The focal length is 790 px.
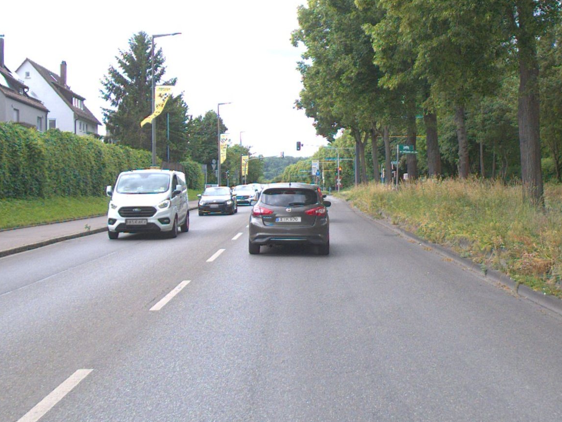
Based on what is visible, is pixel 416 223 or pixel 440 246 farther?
pixel 416 223

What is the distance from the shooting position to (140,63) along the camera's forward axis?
75318 mm

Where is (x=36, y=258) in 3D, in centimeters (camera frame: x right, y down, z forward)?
(-544, 100, 1791)

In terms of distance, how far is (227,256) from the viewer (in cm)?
1677

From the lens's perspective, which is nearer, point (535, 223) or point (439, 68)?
point (535, 223)

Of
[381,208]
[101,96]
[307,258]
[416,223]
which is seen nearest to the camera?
[307,258]

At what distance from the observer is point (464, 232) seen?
57.6 feet

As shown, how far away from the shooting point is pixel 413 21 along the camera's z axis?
683 inches

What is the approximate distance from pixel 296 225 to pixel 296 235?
0.65 feet

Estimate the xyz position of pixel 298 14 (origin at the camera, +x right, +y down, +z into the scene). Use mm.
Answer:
(793, -8808, 36819)

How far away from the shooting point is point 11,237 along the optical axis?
23216 mm

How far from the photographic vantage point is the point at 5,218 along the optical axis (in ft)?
89.1

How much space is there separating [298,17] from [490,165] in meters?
43.4

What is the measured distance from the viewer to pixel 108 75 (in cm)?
7571

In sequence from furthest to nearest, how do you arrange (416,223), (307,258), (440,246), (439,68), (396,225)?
1. (396,225)
2. (416,223)
3. (439,68)
4. (440,246)
5. (307,258)

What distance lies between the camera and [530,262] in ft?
37.7

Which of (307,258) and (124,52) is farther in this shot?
(124,52)

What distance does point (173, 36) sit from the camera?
2104 inches

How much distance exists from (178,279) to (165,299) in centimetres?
233

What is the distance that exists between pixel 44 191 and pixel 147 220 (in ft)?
42.0

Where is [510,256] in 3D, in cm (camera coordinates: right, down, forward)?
(373, 70, 1267)

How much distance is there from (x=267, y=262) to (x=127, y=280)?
11.4 ft

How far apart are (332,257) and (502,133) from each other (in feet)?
181
